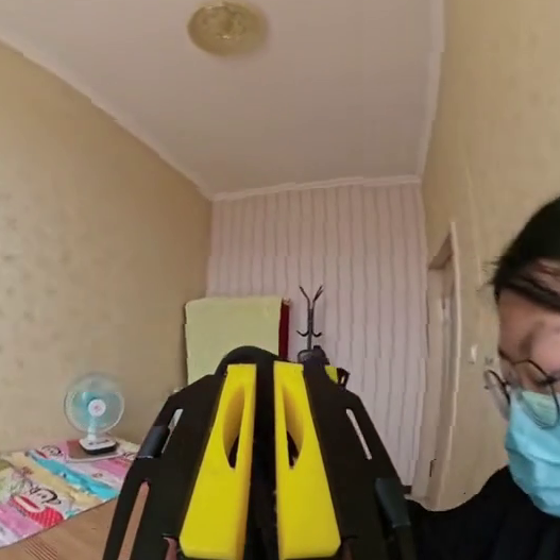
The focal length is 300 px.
For the spot at pixel x=90, y=528 versus the spot at pixel x=420, y=226, closer to the camera is the spot at pixel x=90, y=528.
Between the spot at pixel x=20, y=334 and the spot at pixel x=386, y=286, the one that lies farther from the camera is the spot at pixel x=386, y=286.
The straight-line distance between the spot at pixel x=400, y=221 and the spot at pixel x=20, y=334 is 318 cm.
Going straight from the spot at pixel x=420, y=226 to the spot at pixel x=386, y=286 covers 70 cm.
